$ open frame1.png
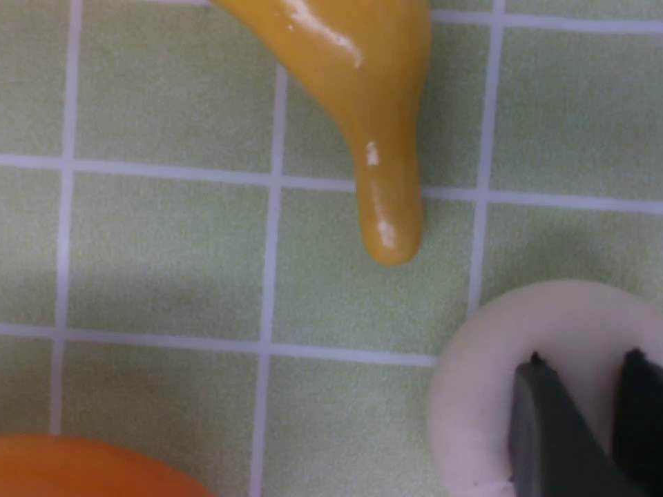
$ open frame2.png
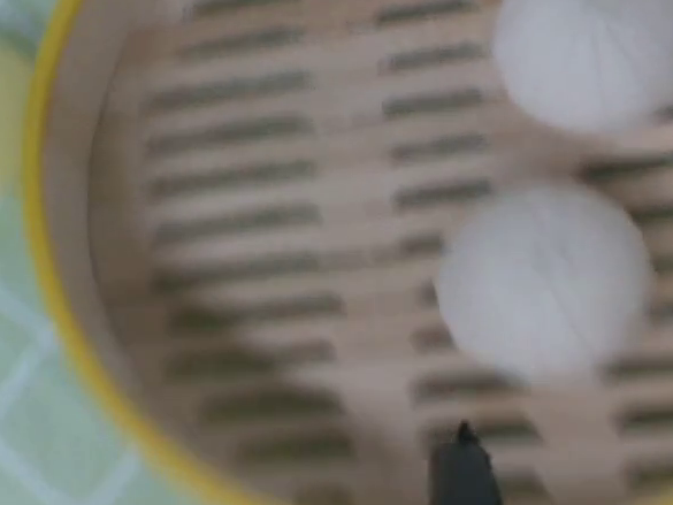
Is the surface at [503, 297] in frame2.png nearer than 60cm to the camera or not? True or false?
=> true
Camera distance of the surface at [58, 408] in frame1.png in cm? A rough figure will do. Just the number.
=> 15
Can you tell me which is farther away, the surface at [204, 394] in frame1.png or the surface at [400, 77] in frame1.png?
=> surface at [204, 394] in frame1.png
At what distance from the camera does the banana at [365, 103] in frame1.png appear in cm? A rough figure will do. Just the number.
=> 13
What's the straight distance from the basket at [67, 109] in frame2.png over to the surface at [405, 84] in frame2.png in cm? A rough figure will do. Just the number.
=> 10
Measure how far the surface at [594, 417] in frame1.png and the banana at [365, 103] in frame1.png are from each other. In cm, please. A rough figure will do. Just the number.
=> 7
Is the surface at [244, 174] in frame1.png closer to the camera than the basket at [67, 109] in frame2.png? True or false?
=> true
